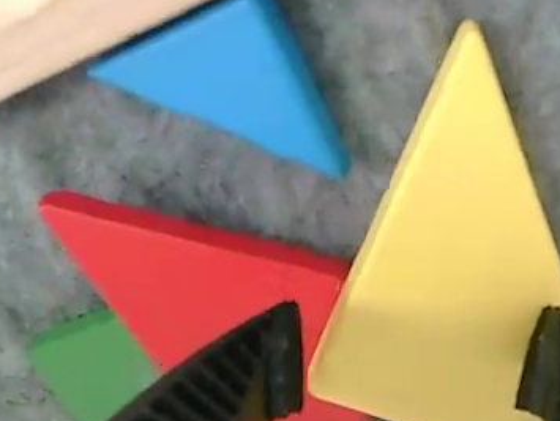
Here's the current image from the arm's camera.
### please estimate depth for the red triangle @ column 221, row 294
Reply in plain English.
The camera is 130 millimetres from the red triangle @ column 221, row 294.

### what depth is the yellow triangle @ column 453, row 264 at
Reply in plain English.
That's 113 millimetres.

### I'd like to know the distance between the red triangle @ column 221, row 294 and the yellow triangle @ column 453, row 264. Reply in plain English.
~42 millimetres

